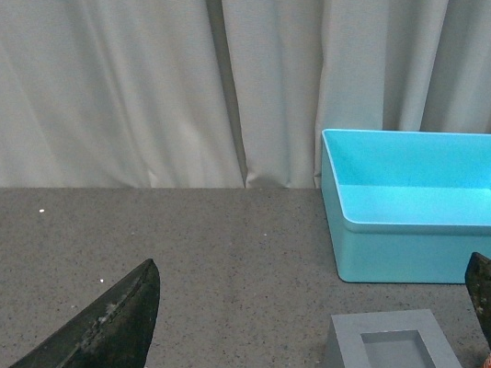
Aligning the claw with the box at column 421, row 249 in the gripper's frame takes 15.4cm right and 18.3cm down.
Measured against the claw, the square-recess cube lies right.
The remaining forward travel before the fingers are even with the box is 24.4cm.
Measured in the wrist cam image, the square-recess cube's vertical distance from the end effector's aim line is 19.3cm down.
